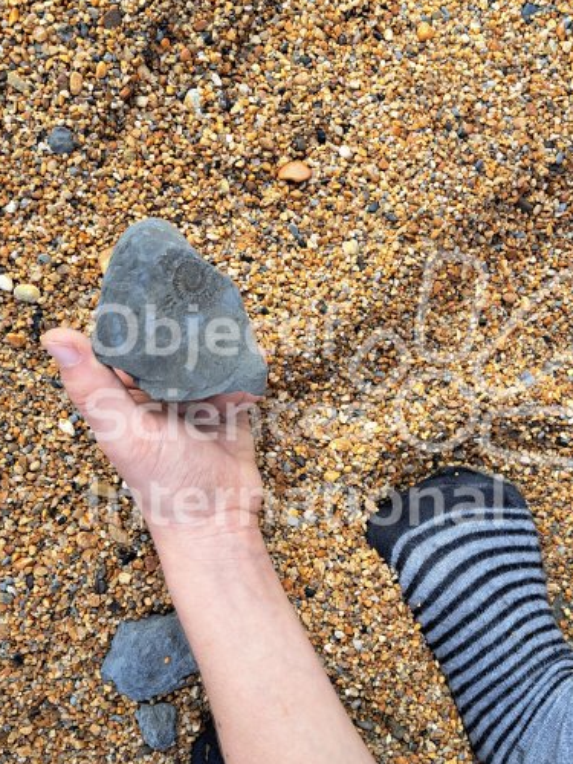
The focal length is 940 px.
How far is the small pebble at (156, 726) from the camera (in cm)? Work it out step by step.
Endpoints: (160, 702), (160, 751)
Physical size: about 2.4 cm
Size in the image = 751 - 702 = 49 px
Distance from the camera = focal length * physical size / size in the image = 940 * 2.4 / 49 = 46.0 cm
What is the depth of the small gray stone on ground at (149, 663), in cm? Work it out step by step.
Endpoints: (101, 677), (188, 644)
Physical size: about 4.4 cm
Size in the image = sqrt((188 - 101)^2 + (677 - 644)^2) = 93 px
Distance from the camera = focal length * physical size / size in the image = 940 * 4.4 / 93 = 44.5 cm
